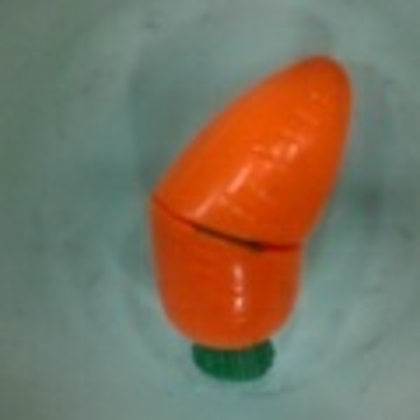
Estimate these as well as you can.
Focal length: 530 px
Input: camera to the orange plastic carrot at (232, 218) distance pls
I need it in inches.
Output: 4.2 in
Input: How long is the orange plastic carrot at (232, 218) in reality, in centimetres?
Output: 6.2 cm
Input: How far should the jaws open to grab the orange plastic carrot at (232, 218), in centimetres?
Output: 3.3 cm
